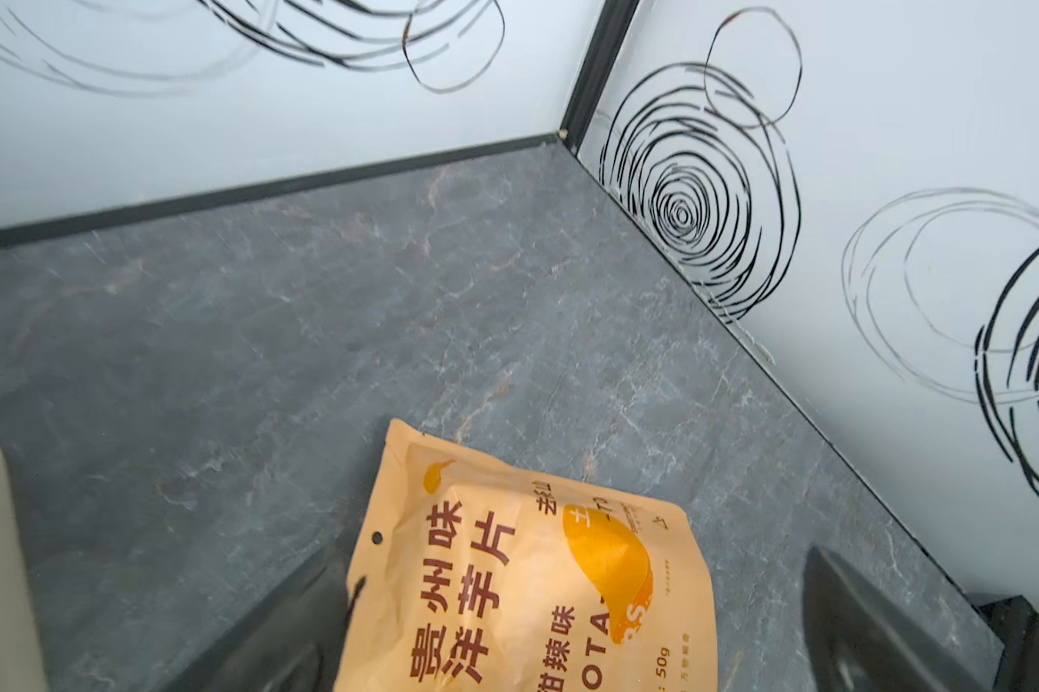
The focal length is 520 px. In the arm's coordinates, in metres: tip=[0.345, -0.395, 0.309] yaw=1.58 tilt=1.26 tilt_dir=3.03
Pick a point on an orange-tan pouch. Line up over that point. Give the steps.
Orange-tan pouch: at (522, 589)
Spot straight below the gripper: below the picture
Gap right in the picture ≈ 0.065 m
Gap up in the picture ≈ 0.068 m
Picture right, in the arm's axes = (cos(yaw), sin(yaw)) = (cos(1.58), sin(1.58)) = (-0.009, 1.000)
Picture up, in the arm's axes = (-sin(yaw), cos(yaw)) = (-1.000, -0.009)
Move = gap right × picture right + gap up × picture up = 0.065 × (-0.009, 1.000) + 0.068 × (-1.000, -0.009) = (-0.069, 0.064) m
Target = tip + move = (0.345, -0.395) + (-0.069, 0.064) = (0.276, -0.331) m
Distance to move = √((-0.069)² + 0.064²) = 0.094 m
Lined up before the move (within 0.02 m)? 0.094 ≥ 0.02, so no
